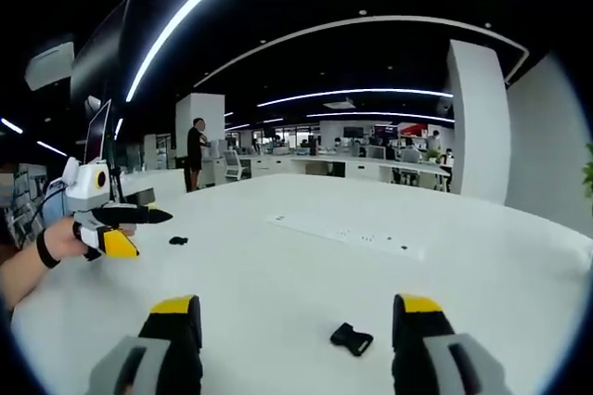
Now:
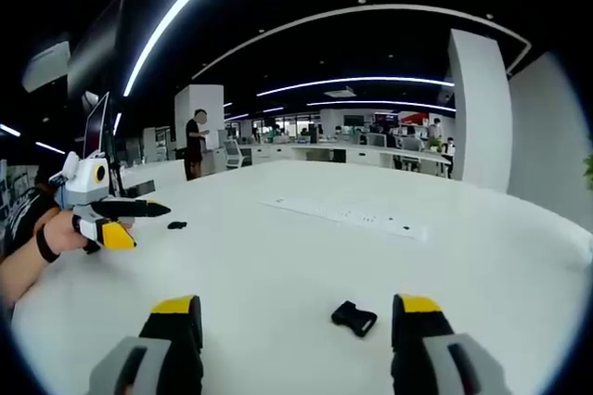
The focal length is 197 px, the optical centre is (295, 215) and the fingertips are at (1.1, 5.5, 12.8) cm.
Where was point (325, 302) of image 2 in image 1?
[324, 324]
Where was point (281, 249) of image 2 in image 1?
[281, 269]
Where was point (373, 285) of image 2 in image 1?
[370, 306]
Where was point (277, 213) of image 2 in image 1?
[276, 231]
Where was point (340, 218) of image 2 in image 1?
[339, 237]
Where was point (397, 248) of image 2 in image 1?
[394, 267]
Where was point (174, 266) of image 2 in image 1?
[176, 280]
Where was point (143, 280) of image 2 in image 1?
[144, 290]
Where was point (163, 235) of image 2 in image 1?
[165, 248]
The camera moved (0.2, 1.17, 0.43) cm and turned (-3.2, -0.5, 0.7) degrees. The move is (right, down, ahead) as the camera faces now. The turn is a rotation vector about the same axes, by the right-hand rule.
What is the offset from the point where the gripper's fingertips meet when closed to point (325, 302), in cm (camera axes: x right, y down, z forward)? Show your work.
In image 1: (324, 324)
Lens distortion: too large to triangulate
Estimated depth ≈ 14.5 cm
Right of the camera ≈ 2.4 cm
Down from the camera ≈ 7.0 cm
Offset = (right, down, depth) - fingertips = (2.4, 7.0, 14.5) - (1.1, 5.5, 12.8) = (1.3, 1.5, 1.7) cm
Between the fingers? no
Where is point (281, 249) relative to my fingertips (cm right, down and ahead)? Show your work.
In image 1: (281, 269)
Lens distortion: small
Without the rotation = (281, 269) rotated by (3.2, 0.5, -0.7) degrees = (283, 257)
Shift in y = 257 - 249 = 8 px, too small to triangulate
Estimated depth ≈ 22.2 cm
Right of the camera = (x - centre x) × depth / focal length = (281 - 295) × 22.2 / 197 = -1.6 cm
Down from the camera = (y - centre y) × depth / focal length = (249 - 215) × 22.2 / 197 = 3.8 cm
Offset = (right, down, depth) - fingertips = (-1.6, 3.8, 22.2) - (1.1, 5.5, 12.8) = (-2.7, -1.7, 9.4) cm
Between the fingers? no
